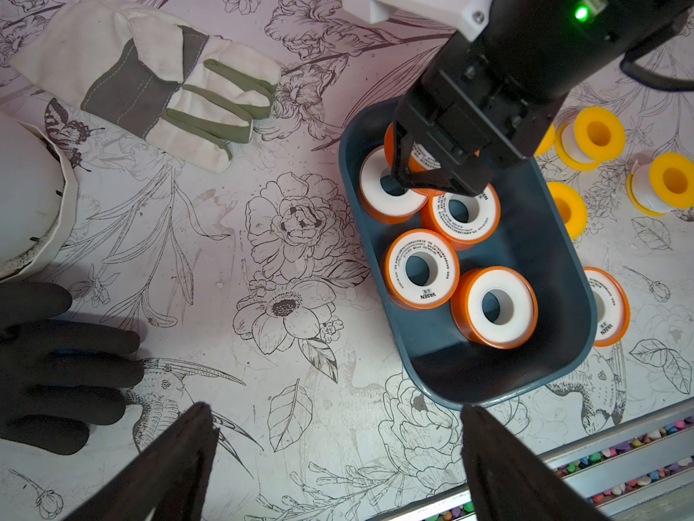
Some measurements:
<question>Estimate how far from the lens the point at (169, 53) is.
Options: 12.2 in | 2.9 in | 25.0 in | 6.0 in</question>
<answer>12.2 in</answer>
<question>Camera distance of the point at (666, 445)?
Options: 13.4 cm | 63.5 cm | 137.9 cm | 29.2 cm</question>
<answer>29.2 cm</answer>
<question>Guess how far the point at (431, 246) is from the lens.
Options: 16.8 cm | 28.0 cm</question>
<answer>28.0 cm</answer>
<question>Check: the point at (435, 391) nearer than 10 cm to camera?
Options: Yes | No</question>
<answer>No</answer>
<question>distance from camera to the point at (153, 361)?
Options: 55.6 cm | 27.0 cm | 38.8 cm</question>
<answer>27.0 cm</answer>
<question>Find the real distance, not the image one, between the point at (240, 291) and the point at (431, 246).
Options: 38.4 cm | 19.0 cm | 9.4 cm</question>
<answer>19.0 cm</answer>
